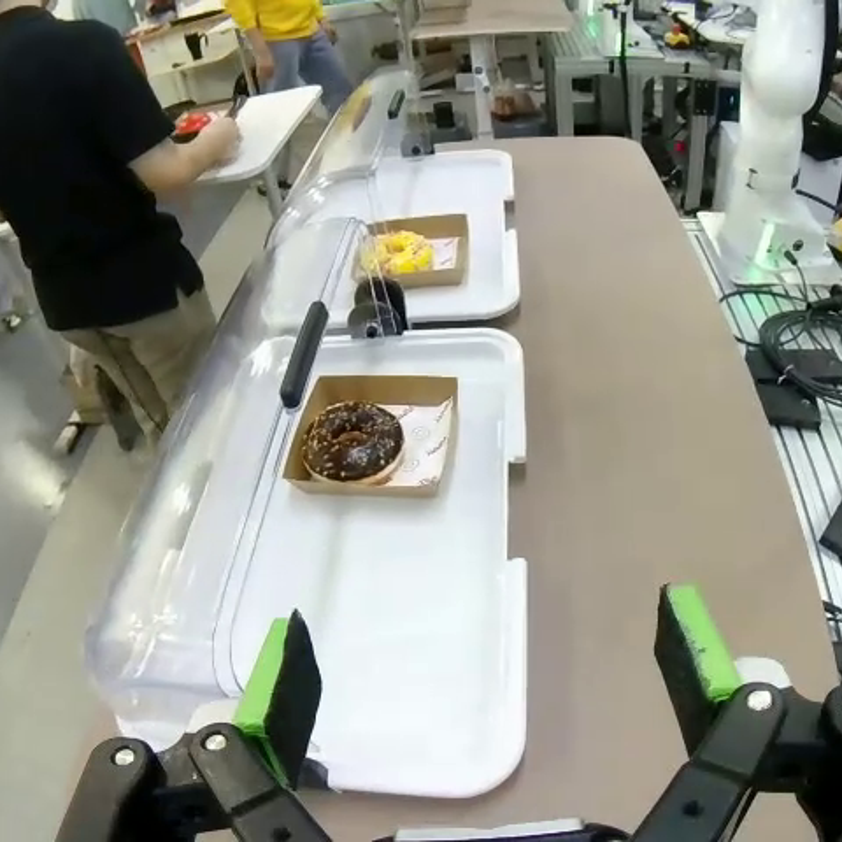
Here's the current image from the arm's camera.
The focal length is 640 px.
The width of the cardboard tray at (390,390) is 147mm.
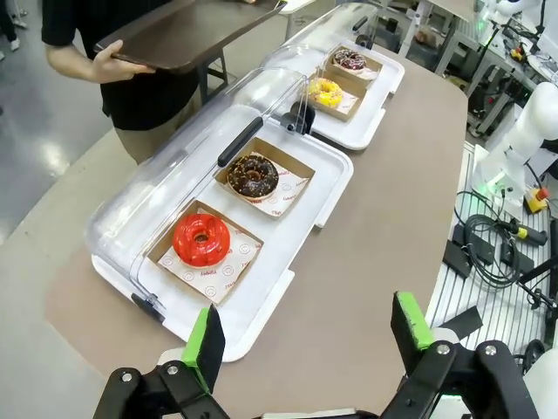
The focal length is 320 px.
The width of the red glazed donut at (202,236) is 91mm.
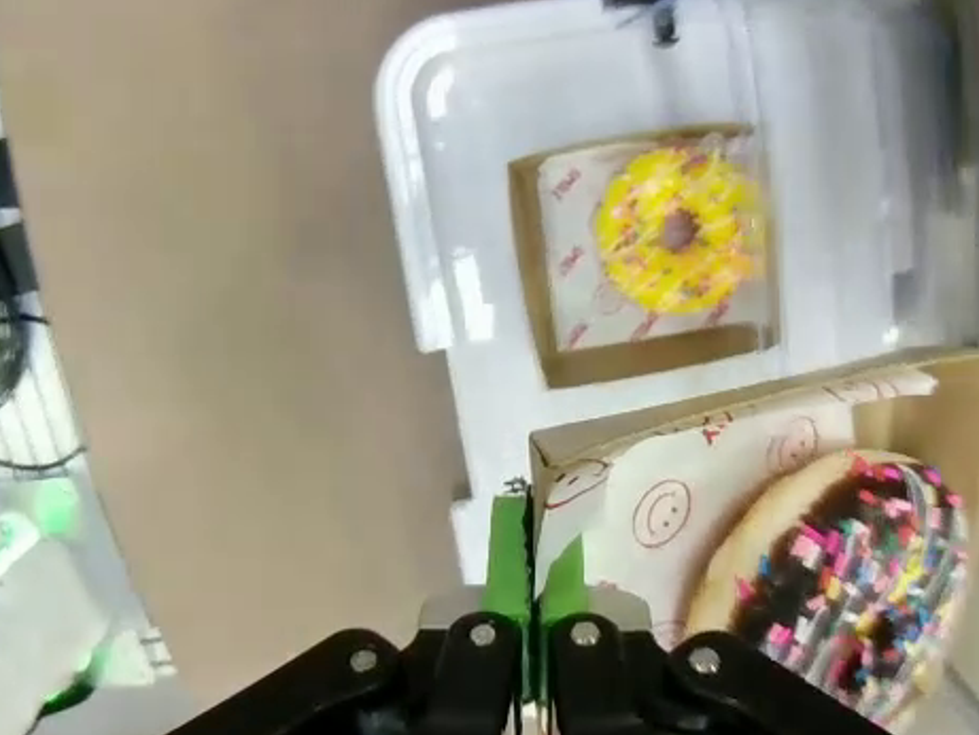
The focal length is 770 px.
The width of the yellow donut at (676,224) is 92mm.
